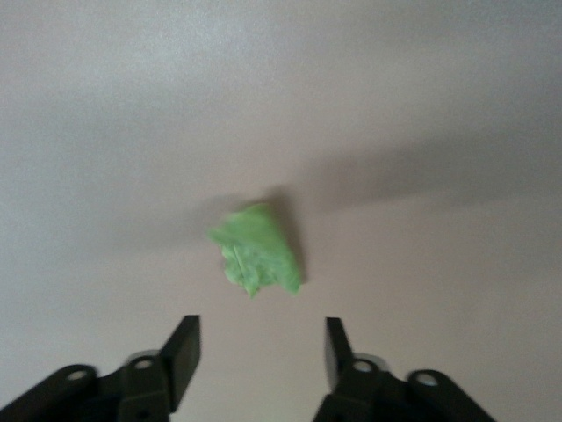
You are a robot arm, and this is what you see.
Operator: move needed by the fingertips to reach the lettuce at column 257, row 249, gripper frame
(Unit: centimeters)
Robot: left 1.3 centimeters, up 1.9 centimeters, forward 14.3 centimeters
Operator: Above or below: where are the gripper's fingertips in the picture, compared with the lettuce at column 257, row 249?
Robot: below
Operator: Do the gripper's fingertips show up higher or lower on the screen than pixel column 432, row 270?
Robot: lower
